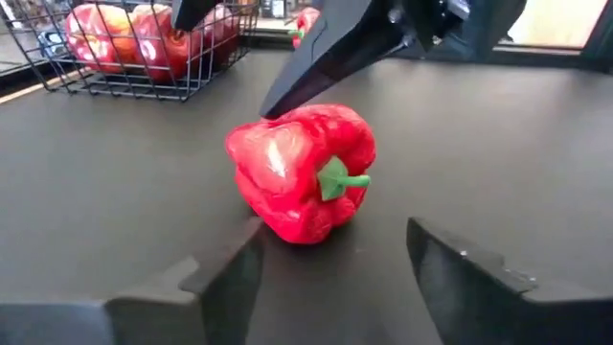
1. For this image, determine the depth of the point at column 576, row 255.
16.2 cm
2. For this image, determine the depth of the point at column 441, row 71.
45.1 cm
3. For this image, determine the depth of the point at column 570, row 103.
35.8 cm
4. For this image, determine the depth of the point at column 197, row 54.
36.0 cm
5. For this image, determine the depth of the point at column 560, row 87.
40.2 cm
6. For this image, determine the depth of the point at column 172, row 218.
17.3 cm
